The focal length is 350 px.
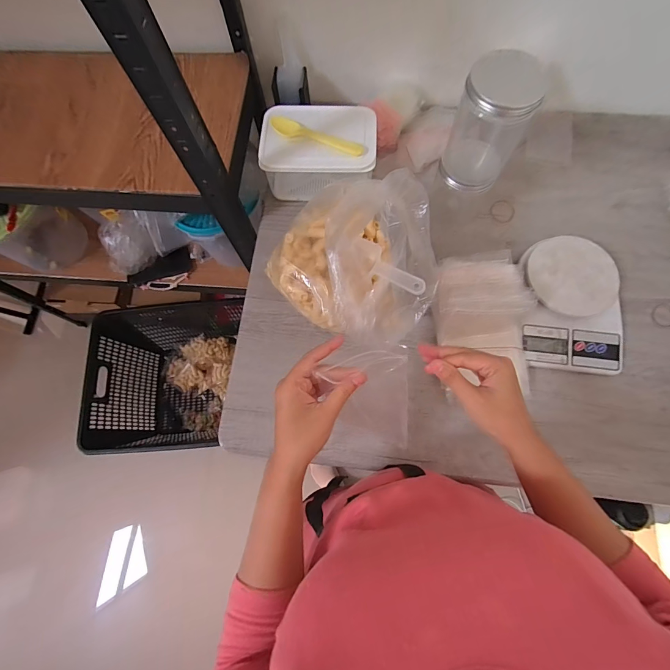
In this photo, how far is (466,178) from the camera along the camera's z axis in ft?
1.723

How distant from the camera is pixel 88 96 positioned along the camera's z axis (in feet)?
2.107

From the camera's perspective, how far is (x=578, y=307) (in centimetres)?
53.6

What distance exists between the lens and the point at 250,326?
58.5 centimetres

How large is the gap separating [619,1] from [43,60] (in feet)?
3.387

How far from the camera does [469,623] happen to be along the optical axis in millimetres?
203

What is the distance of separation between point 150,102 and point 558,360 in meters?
0.650

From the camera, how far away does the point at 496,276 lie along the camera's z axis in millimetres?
498

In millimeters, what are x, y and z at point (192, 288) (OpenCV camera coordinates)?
(-397, -131, 971)

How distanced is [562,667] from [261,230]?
25.43 inches

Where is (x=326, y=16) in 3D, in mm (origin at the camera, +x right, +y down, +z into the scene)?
(-15, -541, 590)

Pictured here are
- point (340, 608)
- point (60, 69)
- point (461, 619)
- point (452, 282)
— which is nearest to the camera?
point (461, 619)

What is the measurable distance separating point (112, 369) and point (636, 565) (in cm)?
133.7

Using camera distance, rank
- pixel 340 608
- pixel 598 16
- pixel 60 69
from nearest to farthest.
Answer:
1. pixel 340 608
2. pixel 598 16
3. pixel 60 69

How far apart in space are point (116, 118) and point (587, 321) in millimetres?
866

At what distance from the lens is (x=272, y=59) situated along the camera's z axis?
0.637 meters

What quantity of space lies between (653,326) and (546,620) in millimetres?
558

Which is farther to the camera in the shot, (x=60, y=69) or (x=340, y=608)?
(x=60, y=69)

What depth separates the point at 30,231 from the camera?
95.4 centimetres

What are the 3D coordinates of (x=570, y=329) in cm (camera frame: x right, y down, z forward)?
(36.4, -0.8, 53.7)

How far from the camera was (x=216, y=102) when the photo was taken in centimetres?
60.3

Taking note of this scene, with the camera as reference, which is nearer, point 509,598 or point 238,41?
point 509,598

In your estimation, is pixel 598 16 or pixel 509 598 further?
pixel 598 16
